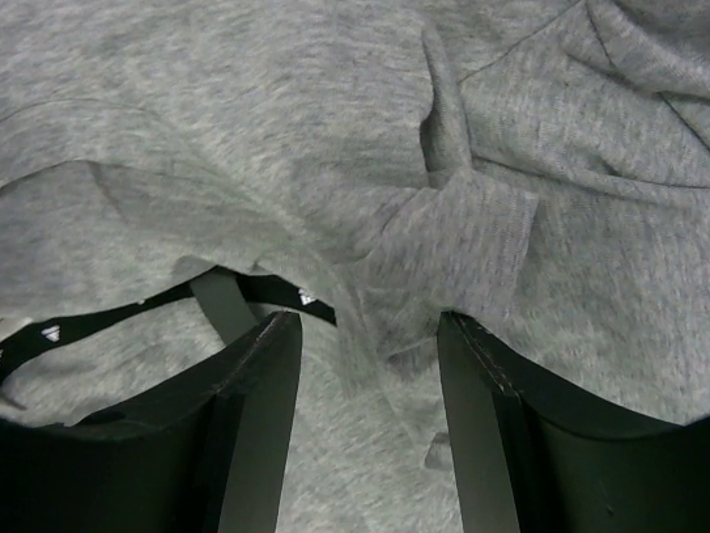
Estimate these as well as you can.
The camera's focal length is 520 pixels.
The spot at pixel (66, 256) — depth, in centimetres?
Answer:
17.4 centimetres
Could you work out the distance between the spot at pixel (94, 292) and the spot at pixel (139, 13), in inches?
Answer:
3.5 inches
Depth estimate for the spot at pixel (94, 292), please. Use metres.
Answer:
0.175 metres
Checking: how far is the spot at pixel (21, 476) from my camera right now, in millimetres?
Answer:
41 millimetres
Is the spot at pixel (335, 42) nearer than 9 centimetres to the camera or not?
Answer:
no
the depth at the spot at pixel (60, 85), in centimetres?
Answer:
16.3 centimetres
